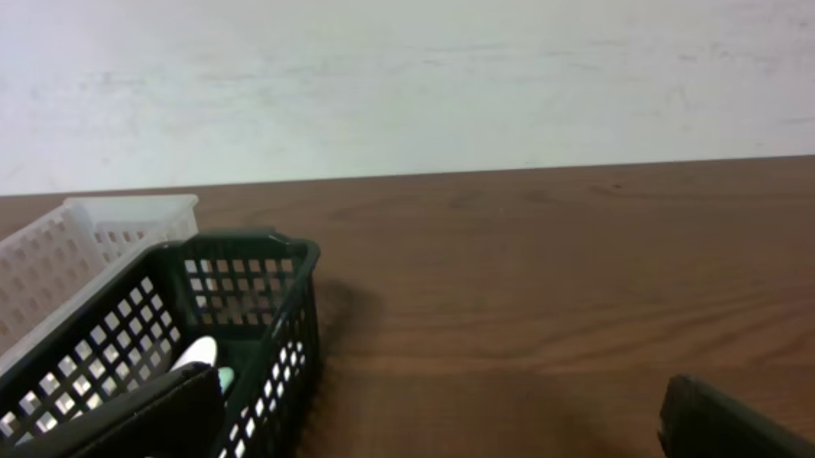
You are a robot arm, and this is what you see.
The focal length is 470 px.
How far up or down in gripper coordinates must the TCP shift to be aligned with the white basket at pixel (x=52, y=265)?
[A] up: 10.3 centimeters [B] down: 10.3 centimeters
B
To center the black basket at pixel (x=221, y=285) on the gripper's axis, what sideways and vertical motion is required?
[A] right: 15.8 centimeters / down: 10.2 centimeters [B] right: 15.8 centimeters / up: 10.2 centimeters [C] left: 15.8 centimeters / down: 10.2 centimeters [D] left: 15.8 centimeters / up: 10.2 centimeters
C
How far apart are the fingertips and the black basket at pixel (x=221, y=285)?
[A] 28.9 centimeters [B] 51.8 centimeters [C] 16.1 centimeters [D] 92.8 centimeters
A
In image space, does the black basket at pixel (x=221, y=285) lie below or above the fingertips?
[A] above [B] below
A
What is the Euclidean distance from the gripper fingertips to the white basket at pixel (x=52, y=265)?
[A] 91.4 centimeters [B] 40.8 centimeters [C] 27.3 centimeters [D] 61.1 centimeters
B
